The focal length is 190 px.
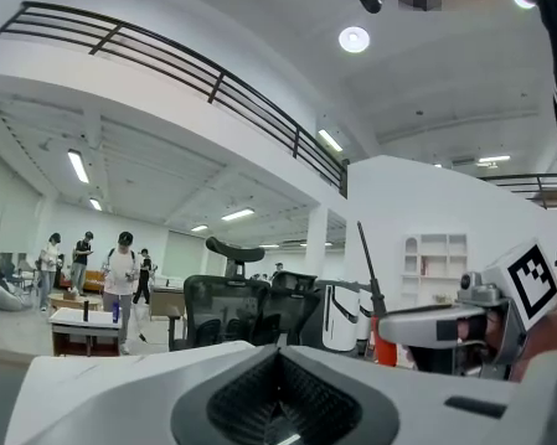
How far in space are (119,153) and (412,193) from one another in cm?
478.8

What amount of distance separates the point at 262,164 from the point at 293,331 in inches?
77.38

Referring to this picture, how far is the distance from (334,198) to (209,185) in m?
2.28

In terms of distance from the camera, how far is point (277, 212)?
4552 mm

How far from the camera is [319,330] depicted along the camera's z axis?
1993mm

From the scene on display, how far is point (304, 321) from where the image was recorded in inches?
54.16

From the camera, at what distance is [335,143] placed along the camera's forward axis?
522.9 centimetres

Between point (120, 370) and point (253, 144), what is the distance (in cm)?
242.3

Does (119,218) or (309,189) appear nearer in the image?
(309,189)

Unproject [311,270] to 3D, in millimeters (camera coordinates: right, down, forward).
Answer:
(541, 767, 2897)

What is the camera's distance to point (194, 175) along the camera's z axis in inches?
122.64

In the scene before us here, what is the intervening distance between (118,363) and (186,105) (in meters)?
2.20

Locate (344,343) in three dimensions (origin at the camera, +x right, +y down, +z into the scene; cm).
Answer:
(80.3, 142.9, 186.5)

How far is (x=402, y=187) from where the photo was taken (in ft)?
10.02

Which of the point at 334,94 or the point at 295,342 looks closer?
the point at 295,342

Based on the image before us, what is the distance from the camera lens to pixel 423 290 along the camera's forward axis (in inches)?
88.30

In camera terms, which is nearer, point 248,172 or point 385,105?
point 248,172

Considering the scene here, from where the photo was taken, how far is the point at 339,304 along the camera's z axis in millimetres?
2028

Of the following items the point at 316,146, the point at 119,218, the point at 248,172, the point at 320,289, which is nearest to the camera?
the point at 320,289

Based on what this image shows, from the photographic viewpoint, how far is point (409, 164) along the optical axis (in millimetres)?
3093

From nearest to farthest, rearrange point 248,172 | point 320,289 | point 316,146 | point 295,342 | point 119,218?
1. point 295,342
2. point 320,289
3. point 248,172
4. point 316,146
5. point 119,218

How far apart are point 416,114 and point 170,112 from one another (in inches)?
233.99

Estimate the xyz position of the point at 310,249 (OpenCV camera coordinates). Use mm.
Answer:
(539, 447, 3064)
